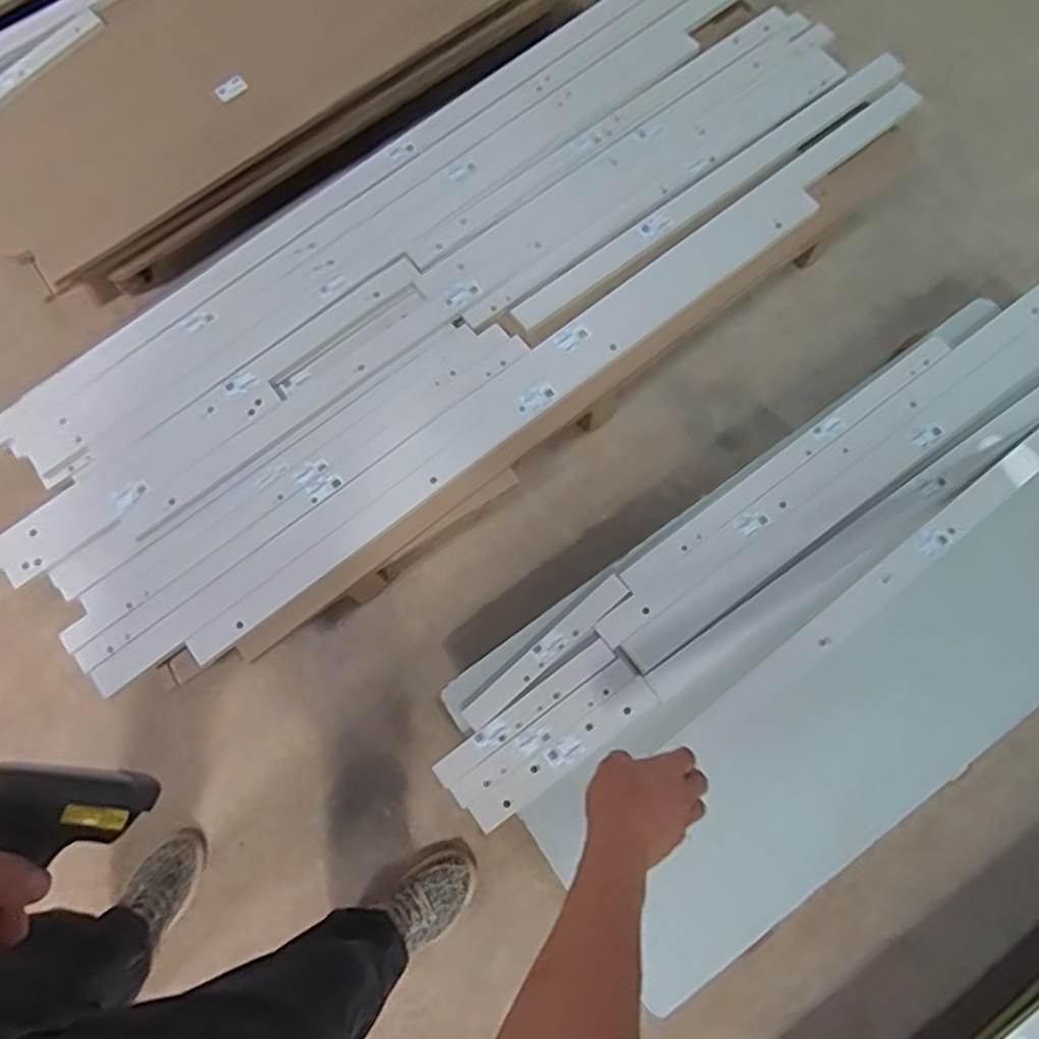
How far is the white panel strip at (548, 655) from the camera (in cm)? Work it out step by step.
Edges: (468, 726), (624, 583)
Physical size: about 35.2 cm
Apparent size = sqrt((624 - 468)^2 + (726 - 583)^2) = 212 px
Focal length: about 740 px
Depth = focal length * physical size / apparent size = 740 * 35.2 / 212 = 122.9 cm
